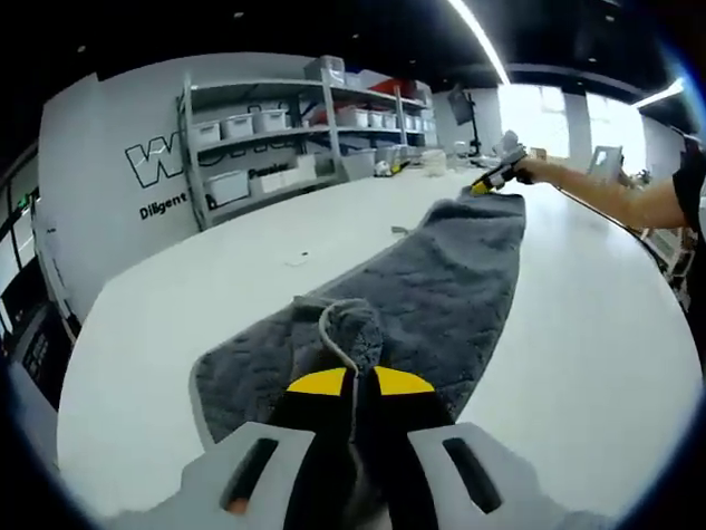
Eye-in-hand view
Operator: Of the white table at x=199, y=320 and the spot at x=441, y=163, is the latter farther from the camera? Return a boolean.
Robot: true
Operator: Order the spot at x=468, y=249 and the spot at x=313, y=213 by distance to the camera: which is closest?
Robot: the spot at x=468, y=249
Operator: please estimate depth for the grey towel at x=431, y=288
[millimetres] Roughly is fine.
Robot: 217 millimetres
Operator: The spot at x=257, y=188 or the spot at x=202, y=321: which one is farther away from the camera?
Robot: the spot at x=257, y=188
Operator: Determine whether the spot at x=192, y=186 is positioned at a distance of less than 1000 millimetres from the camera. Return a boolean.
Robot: false
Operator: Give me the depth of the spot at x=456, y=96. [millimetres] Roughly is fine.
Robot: 1697 millimetres
